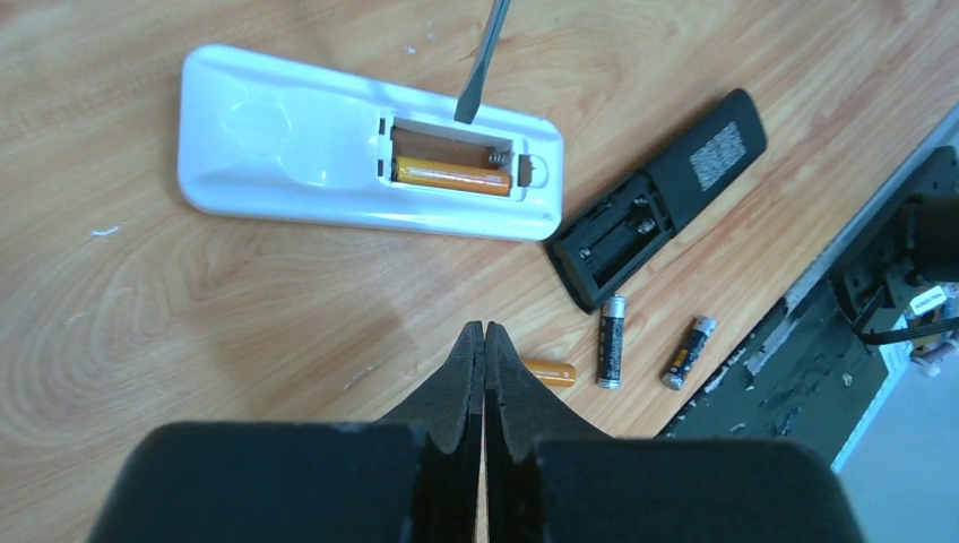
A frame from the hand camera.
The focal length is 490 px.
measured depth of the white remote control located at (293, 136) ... 14.4 cm.
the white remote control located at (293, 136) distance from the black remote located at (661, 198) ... 16.1 cm.
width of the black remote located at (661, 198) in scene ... 3.6 cm.
